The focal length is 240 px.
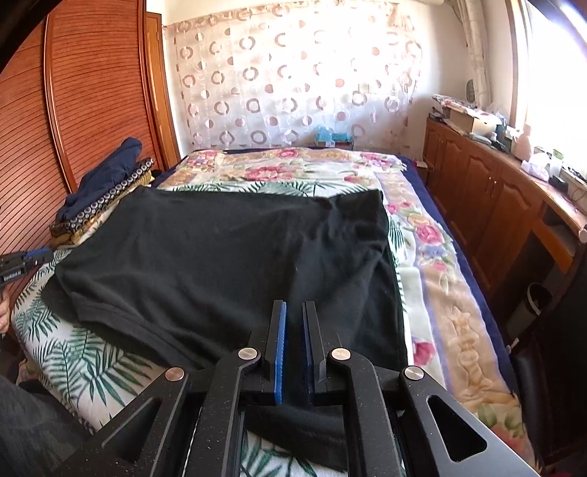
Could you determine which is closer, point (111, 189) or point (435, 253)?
point (111, 189)

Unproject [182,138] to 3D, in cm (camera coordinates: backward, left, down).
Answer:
(-202.2, 108.2, -98.9)

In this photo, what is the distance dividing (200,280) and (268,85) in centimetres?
194.2

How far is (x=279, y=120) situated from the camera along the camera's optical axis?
73.34 inches

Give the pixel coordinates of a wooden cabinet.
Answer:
(498, 201)

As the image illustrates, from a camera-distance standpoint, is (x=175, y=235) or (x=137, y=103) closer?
(x=175, y=235)

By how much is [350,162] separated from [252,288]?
116.4cm

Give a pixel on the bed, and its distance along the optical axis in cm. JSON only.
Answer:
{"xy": [441, 278], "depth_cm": 55.4}

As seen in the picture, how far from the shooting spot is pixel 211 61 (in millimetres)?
1548

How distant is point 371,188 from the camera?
3.261 feet

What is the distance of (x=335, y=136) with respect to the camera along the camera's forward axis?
70.07 inches

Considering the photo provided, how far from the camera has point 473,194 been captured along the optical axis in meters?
1.059

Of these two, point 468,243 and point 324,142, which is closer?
point 468,243

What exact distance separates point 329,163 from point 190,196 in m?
0.953

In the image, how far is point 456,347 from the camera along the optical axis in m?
0.394

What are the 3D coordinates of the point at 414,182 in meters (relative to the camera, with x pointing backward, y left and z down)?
(-1.080, -0.611, -0.291)

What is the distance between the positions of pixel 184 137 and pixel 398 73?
6.524ft

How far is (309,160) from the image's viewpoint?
1.262 meters

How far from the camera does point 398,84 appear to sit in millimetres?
1466
